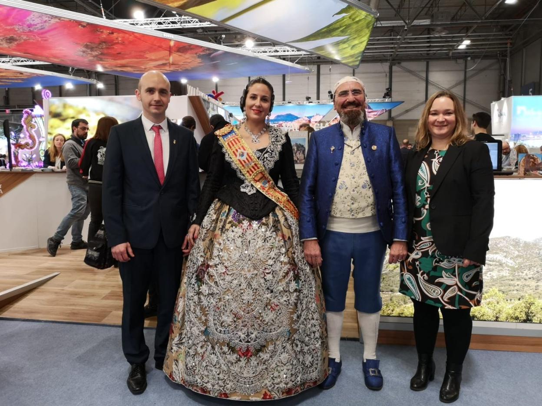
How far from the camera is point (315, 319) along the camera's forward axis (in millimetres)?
2014

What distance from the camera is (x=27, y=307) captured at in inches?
126

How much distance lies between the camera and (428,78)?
16344 millimetres

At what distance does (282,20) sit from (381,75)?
41.4 ft

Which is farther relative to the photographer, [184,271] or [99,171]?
[99,171]

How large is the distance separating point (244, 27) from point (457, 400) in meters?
5.19

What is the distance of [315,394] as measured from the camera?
6.83ft

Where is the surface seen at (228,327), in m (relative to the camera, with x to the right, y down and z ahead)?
(-0.21, 0.60, 1.87)

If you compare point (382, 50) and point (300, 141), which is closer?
point (300, 141)

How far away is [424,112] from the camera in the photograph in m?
2.00

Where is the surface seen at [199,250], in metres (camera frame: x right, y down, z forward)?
(-0.37, 0.25, 1.99)

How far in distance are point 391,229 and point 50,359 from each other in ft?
7.40

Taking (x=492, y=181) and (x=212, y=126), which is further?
(x=212, y=126)

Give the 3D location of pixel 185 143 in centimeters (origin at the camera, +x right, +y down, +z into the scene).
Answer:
(-47, -33, 213)

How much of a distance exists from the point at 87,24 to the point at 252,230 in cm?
531

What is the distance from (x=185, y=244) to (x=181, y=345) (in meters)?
0.53

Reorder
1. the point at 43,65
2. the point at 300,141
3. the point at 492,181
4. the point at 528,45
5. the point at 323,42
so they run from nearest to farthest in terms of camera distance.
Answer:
the point at 492,181, the point at 300,141, the point at 323,42, the point at 528,45, the point at 43,65

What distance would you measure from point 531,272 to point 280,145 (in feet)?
6.56

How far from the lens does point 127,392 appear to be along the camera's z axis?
2104 millimetres

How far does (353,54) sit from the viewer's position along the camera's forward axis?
316 inches

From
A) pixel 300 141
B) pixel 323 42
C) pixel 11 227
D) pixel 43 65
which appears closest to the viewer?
pixel 300 141

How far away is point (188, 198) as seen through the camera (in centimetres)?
218

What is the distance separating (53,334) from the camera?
2.80 meters
